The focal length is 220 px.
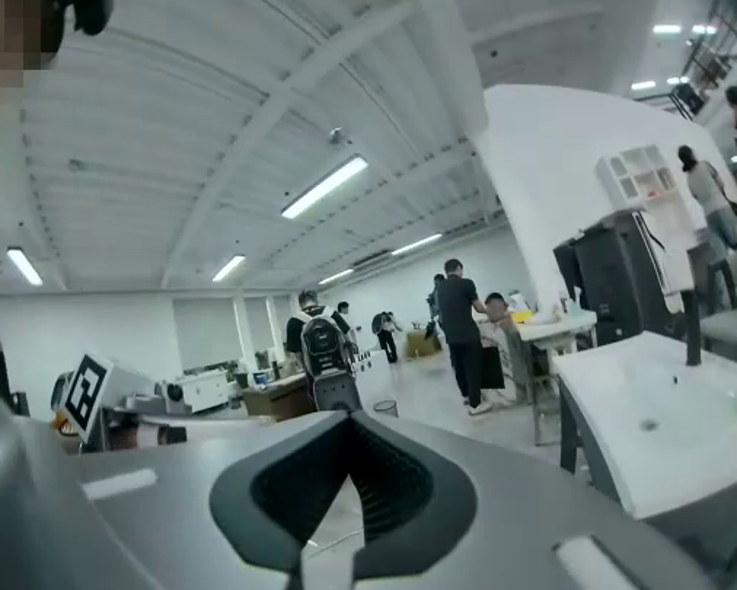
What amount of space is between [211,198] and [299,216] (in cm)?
139.0

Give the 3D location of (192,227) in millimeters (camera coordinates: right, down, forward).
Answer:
(-2132, -844, 2185)

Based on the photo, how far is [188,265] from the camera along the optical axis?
323.4 cm

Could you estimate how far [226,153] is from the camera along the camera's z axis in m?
1.605

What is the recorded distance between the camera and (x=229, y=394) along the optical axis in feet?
12.111

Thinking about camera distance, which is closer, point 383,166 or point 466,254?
point 383,166

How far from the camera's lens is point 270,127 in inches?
53.36

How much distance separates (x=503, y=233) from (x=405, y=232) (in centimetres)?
210.1

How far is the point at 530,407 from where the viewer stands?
63.35 inches

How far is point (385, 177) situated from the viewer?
276.5cm

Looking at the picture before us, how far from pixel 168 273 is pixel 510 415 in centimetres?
503.6

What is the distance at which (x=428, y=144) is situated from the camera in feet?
7.697

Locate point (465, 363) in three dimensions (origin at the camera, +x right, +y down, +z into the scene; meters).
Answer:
(0.900, 0.625, 1.911)

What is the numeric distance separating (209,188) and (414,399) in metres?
3.404

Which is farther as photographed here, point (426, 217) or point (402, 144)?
point (426, 217)

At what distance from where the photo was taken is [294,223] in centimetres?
330.8

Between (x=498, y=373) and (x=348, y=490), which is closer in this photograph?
(x=348, y=490)

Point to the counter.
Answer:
(675,430)
